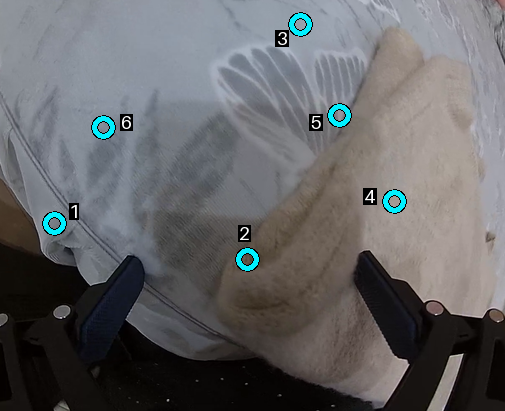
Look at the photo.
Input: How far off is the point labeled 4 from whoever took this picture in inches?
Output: Roughly 5.2 inches.
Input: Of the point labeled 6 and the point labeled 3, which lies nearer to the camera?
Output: The point labeled 6.
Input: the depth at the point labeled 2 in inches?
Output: Roughly 4.3 inches.
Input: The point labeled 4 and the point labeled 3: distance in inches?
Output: Roughly 4.8 inches.
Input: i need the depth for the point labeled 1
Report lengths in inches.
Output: Roughly 3.6 inches.
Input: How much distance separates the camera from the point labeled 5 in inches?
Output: Roughly 5.7 inches.
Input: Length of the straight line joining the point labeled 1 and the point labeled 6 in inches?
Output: Roughly 1.9 inches.
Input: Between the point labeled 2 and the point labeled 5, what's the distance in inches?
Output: Roughly 4.0 inches.
